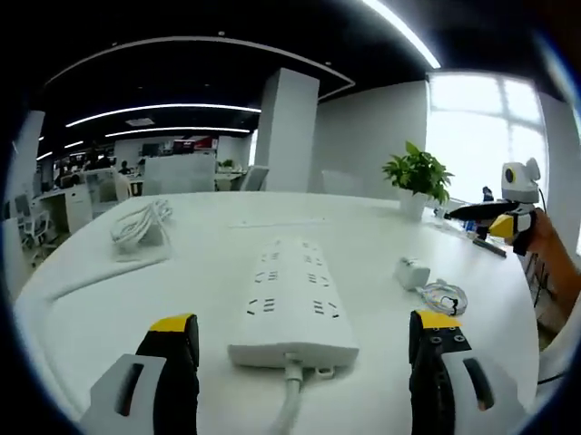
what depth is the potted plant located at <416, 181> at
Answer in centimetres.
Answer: About 73.1 centimeters
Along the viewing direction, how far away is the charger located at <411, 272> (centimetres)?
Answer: About 21.6 centimeters
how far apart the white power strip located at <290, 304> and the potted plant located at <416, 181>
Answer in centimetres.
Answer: About 83.7 centimeters
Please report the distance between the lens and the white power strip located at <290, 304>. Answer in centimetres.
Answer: About 14.1 centimeters
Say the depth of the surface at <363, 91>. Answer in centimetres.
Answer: About 247.5 centimeters
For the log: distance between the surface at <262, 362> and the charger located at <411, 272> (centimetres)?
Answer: About 20.8 centimeters
